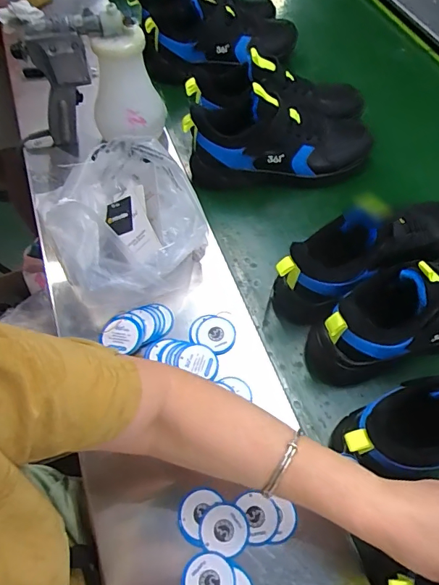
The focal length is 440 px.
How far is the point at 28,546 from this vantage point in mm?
286

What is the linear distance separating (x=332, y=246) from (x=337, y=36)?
589 mm

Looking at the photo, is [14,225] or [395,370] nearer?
[395,370]

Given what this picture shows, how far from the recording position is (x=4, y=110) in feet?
3.249

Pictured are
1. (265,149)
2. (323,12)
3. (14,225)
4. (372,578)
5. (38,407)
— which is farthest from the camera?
(14,225)

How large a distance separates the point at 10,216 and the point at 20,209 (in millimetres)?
55

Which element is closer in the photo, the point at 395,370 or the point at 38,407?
the point at 38,407

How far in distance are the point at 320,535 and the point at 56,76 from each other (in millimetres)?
650

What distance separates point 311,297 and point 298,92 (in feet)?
1.134

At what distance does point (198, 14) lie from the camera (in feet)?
2.404

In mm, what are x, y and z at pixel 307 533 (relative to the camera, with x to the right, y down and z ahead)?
(91, 250, 456)

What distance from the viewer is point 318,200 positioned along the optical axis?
0.685 metres

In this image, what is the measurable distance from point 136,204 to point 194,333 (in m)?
0.183

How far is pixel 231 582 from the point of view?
0.403 m

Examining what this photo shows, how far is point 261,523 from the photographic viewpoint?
1.415 ft

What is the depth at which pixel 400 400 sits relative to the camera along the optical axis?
440mm

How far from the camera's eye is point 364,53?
883 mm

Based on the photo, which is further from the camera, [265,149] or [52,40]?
[265,149]

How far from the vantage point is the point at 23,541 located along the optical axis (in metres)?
0.283

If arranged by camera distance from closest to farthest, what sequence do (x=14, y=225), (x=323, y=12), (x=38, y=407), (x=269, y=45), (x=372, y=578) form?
1. (x=38, y=407)
2. (x=372, y=578)
3. (x=269, y=45)
4. (x=323, y=12)
5. (x=14, y=225)

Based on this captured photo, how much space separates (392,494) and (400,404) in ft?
0.358

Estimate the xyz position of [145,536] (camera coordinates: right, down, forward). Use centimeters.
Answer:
(-12.6, 41.6, 75.2)

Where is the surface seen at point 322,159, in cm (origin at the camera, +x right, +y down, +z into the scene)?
(15.5, -20.1, 66.7)
